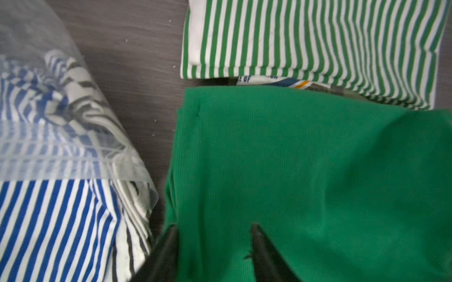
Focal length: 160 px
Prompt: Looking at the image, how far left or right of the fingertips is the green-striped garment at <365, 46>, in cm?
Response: 14.0 cm right.

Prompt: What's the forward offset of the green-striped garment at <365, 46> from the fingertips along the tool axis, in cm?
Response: Roughly 11.6 cm.

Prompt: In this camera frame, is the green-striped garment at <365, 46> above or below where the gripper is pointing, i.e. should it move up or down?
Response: Up.

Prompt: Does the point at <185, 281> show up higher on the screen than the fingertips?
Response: No.

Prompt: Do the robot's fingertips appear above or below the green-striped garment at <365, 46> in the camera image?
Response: Below.

